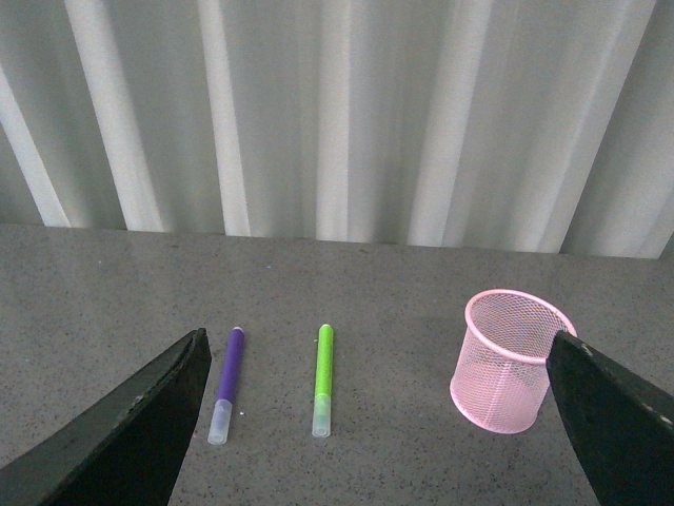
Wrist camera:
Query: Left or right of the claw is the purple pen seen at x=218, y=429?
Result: Left.
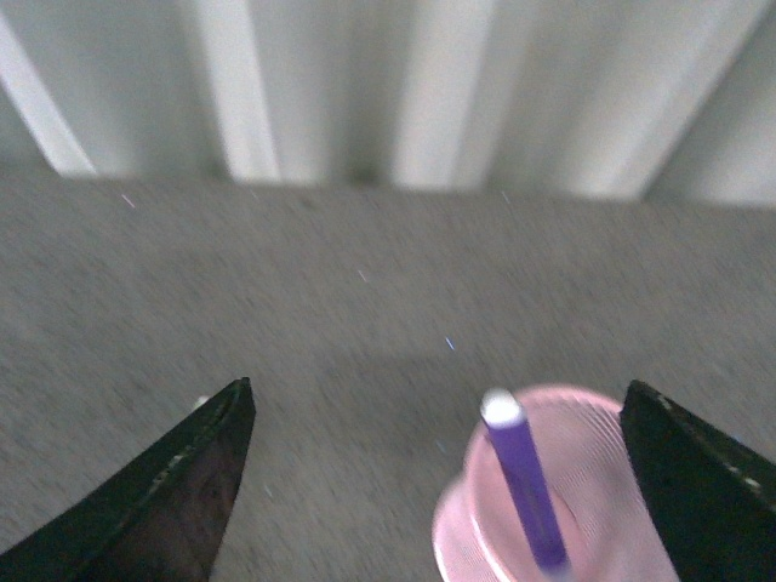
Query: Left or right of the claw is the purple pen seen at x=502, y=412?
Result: Right.
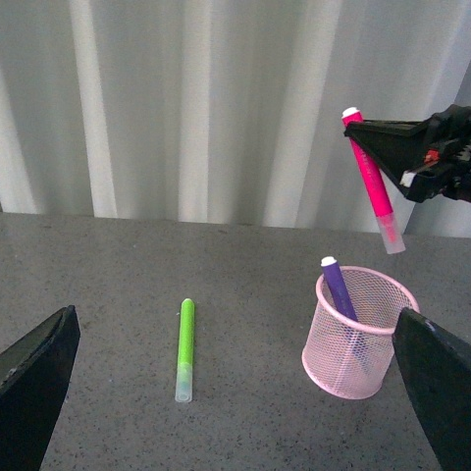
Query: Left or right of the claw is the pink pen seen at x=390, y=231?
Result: Right.
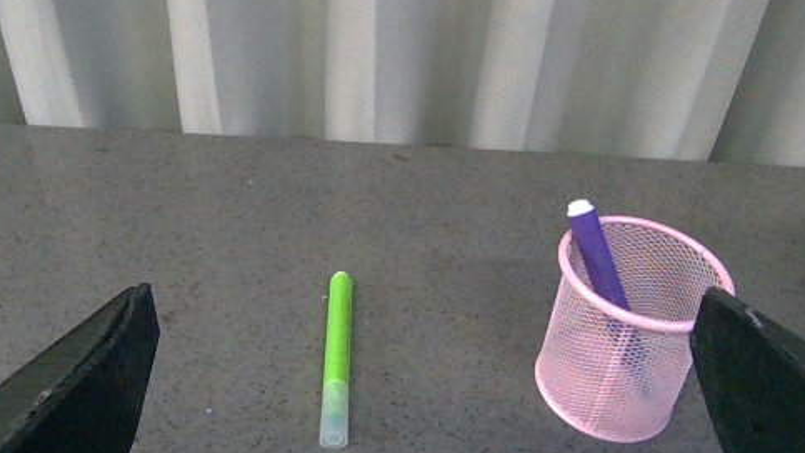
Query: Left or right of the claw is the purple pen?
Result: Right.
